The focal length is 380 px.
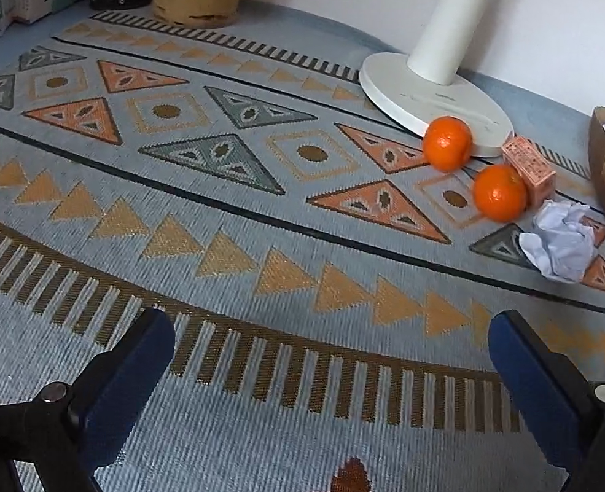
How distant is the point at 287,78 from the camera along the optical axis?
0.932 ft

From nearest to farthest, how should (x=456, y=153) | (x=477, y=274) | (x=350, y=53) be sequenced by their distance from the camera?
(x=477, y=274) → (x=456, y=153) → (x=350, y=53)

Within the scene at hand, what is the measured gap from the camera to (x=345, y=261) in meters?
0.181

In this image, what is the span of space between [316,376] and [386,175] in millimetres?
140

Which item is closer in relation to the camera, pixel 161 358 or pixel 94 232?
pixel 161 358

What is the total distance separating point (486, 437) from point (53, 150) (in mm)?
262

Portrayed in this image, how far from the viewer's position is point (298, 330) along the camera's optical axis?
152 millimetres

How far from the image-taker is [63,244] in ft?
0.482

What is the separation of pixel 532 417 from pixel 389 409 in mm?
71

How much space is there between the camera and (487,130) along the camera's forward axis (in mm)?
282

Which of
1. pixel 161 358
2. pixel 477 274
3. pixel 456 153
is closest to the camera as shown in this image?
pixel 161 358

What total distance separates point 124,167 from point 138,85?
9.0cm

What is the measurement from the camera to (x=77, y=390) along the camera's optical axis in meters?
0.068

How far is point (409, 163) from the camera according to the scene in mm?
248

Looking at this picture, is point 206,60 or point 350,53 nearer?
point 206,60

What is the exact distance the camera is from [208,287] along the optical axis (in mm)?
155

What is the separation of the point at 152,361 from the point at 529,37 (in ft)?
1.507

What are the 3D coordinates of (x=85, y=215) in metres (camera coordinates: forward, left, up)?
(0.159, 0.104, 0.012)

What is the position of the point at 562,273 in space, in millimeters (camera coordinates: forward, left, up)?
(187, -154, -21)

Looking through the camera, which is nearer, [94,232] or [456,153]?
[94,232]

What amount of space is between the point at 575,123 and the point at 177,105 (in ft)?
1.496

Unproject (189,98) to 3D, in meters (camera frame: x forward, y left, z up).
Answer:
(0.237, 0.079, 0.099)

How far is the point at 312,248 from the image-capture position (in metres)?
0.181
